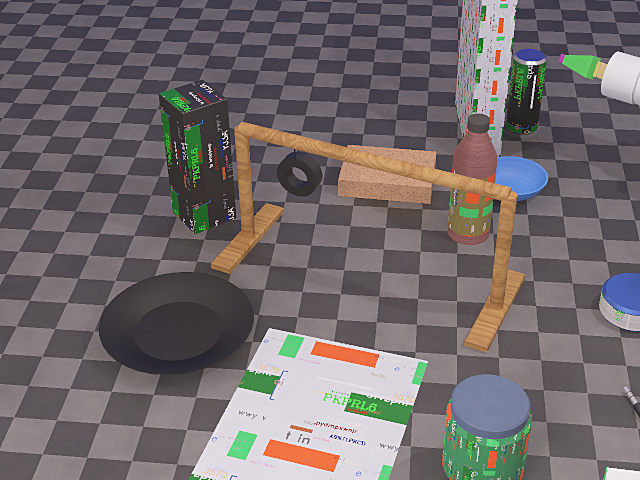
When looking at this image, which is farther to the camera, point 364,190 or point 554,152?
point 554,152

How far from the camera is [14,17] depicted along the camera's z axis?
6.850 ft

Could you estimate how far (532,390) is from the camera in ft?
4.048

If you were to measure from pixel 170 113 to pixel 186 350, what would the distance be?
33.4cm

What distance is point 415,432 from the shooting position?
3.881ft

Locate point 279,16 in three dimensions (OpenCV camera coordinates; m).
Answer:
(-0.082, -0.451, 2.075)

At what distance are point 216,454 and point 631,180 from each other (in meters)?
0.808

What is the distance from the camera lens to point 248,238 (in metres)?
1.463

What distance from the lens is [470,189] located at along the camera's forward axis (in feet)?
4.084

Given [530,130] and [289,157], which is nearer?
[289,157]

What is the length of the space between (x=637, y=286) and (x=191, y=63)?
0.959m

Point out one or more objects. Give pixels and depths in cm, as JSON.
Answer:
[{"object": "bowl", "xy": [521, 176], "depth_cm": 158.7}, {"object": "bottle", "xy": [476, 164], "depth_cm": 138.4}]

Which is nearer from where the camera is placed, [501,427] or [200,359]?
[501,427]

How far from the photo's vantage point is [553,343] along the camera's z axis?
1299 millimetres

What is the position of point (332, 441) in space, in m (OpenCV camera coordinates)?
(0.014, 0.230, 1.173)

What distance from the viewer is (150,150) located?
1676mm

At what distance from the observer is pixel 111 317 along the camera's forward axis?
52.12 inches

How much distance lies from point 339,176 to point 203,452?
0.539 meters
